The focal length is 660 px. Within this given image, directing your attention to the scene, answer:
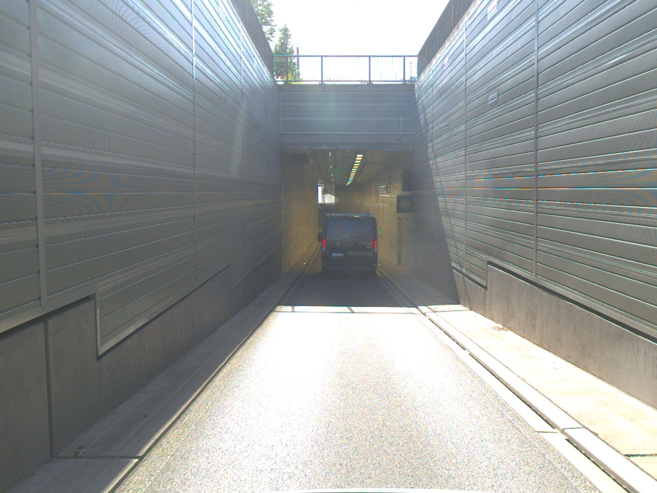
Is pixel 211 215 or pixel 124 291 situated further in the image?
pixel 211 215

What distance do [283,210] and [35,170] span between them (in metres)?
20.4

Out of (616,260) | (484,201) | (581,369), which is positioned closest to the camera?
(616,260)

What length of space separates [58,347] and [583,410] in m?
4.41

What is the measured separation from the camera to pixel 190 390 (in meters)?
6.50

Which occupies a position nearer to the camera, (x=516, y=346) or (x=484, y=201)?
(x=516, y=346)

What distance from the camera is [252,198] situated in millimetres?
15814

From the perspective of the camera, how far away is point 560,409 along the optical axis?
19.5ft

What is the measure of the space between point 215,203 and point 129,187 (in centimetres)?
453

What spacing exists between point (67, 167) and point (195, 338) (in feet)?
15.2

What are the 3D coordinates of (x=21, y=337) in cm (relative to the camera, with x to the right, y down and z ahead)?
(-190, 53, 417)

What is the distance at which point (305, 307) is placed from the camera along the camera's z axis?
14443 mm

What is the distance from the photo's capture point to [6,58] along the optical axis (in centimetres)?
400

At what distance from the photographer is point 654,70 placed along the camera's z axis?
593 centimetres

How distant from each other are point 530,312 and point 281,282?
1153 centimetres

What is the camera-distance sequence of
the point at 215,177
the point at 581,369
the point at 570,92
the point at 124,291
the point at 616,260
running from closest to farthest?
the point at 124,291, the point at 616,260, the point at 581,369, the point at 570,92, the point at 215,177

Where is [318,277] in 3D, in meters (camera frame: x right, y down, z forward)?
(-0.36, 1.04, 23.59)

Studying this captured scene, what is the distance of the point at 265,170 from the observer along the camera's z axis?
18.5m

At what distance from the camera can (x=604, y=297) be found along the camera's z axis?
7076mm

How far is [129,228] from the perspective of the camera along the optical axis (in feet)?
20.7

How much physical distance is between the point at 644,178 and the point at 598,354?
2.12 metres

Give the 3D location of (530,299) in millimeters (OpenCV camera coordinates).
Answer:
(3056, 770, 9952)

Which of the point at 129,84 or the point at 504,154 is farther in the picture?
the point at 504,154
